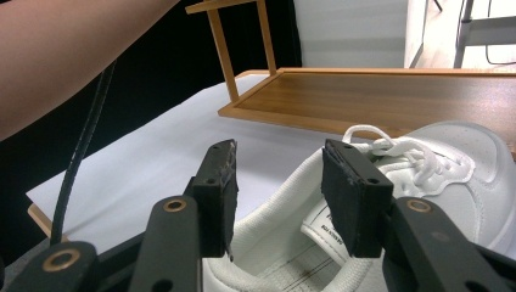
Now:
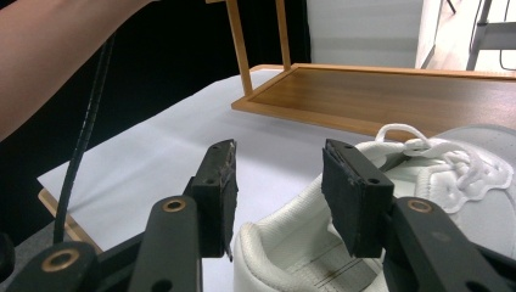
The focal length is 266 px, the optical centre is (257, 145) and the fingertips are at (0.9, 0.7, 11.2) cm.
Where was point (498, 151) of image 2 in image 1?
[463, 147]
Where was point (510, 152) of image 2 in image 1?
[474, 147]
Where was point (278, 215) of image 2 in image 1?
[248, 219]
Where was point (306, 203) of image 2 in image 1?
[276, 206]
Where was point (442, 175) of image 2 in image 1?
[397, 173]
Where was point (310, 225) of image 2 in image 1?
[284, 227]
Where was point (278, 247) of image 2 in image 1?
[253, 249]
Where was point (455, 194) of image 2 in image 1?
[411, 190]
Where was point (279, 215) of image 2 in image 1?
[250, 219]
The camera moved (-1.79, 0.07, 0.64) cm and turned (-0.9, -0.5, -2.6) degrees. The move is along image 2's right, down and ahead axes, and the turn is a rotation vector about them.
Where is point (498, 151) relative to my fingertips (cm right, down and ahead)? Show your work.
Match in image 1: (463, 147)
Lens distortion: small
With the camera's turn undone = (463, 147) rotated by (0.9, 0.5, 2.6) degrees = (466, 152)
Shift in x = 466 - 498 = -32 px
Pixels from centre = 466 - 257 = 209 px
Depth = (focal length * move right - pixels from centre * move ahead) / shift = (266 * (-1.79) - 209 * 0.64) / (-32) = (-476.14 - 133.76) / (-32) = -609.9 / (-32) = 19.1 cm
Right of the camera: about 17.5 cm
Down from the camera: about 0.4 cm
From the fingertips = (right, down, depth) - fingertips = (17.5, 0.4, 19.1) - (0.9, 0.7, 11.2) = (16.6, -0.3, 7.9) cm
Between the fingers? no
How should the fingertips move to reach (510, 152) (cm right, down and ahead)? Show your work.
Match in image 1: (474, 147)
Lens distortion: small
With the camera's turn undone = (474, 147) rotated by (0.9, 0.5, 2.6) degrees = (478, 153)
Shift in x = 478 - 510 = -32 px
Pixels from centre = 478 - 257 = 221 px
Depth = (focal length * move right - pixels from centre * move ahead) / shift = (266 * (-1.79) - 221 * 0.64) / (-32) = (-476.14 - 141.44) / (-32) = -617.58 / (-32) = 19.3 cm
Right of the camera: about 18.6 cm
Down from the camera: about 0.5 cm
From the fingertips = (right, down, depth) - fingertips = (18.6, 0.5, 19.3) - (0.9, 0.7, 11.2) = (17.7, -0.2, 8.1) cm
Between the fingers? no
